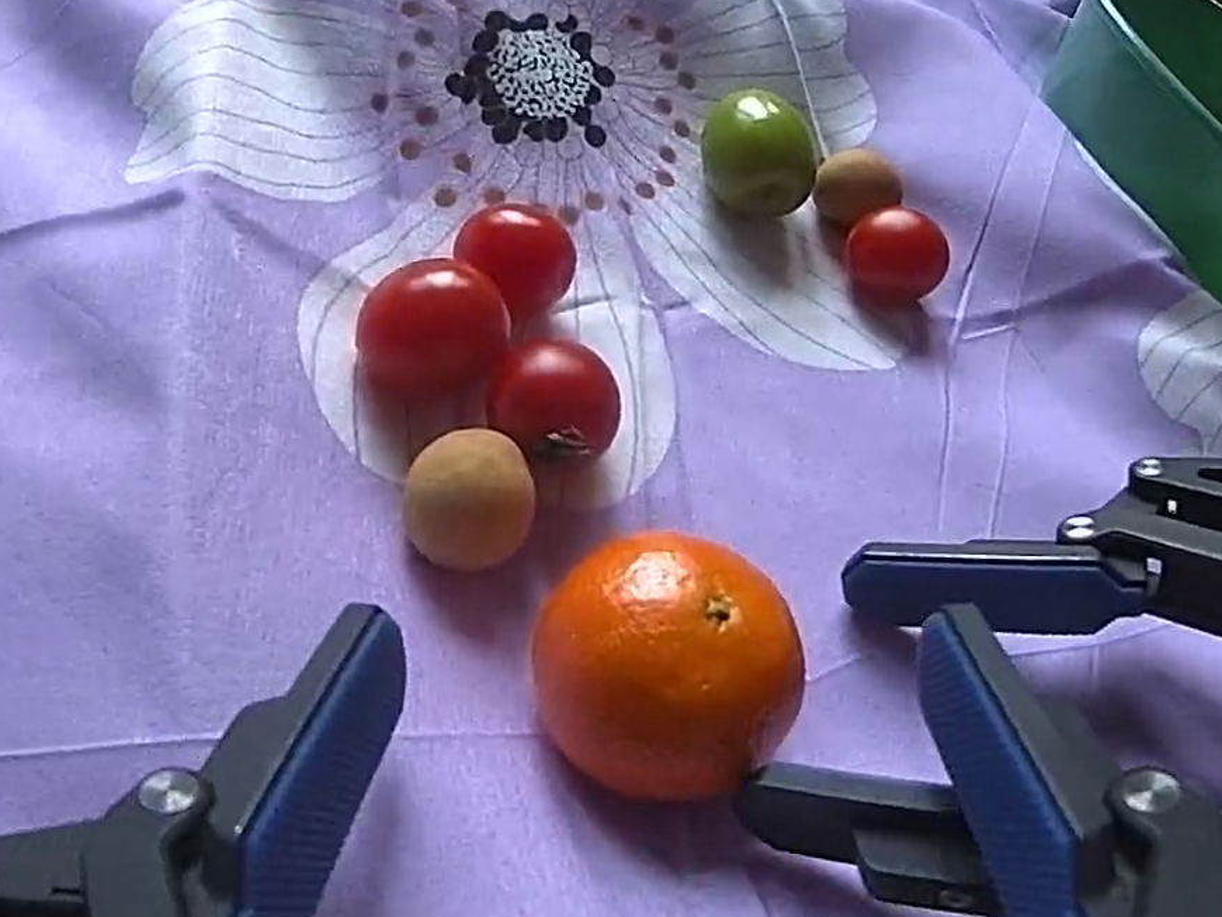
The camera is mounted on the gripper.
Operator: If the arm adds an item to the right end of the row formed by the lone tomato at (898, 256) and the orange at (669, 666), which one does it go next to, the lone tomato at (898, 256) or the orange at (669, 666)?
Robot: the lone tomato
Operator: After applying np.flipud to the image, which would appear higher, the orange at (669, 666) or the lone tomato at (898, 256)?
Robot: the orange
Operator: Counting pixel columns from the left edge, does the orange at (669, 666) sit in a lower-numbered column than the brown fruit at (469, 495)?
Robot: no
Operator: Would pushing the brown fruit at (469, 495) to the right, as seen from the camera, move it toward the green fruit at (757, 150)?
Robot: yes
